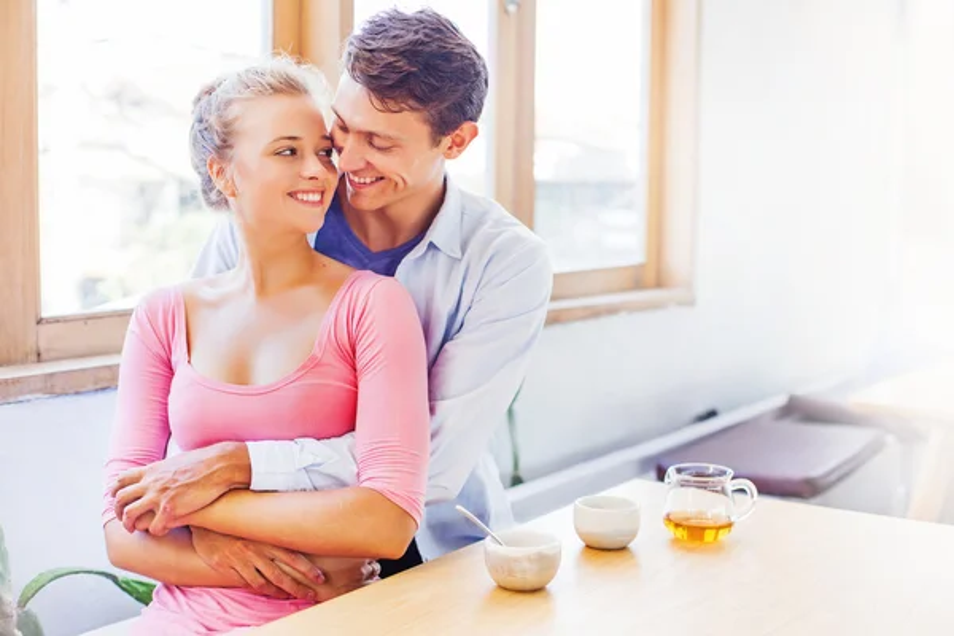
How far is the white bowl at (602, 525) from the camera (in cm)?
153.3
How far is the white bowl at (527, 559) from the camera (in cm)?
137.3
